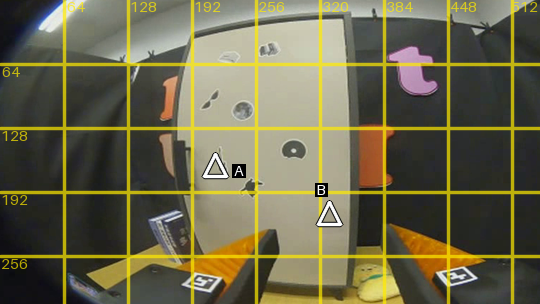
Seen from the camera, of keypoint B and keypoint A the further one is keypoint A.
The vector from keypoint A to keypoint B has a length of 228 millimetres.
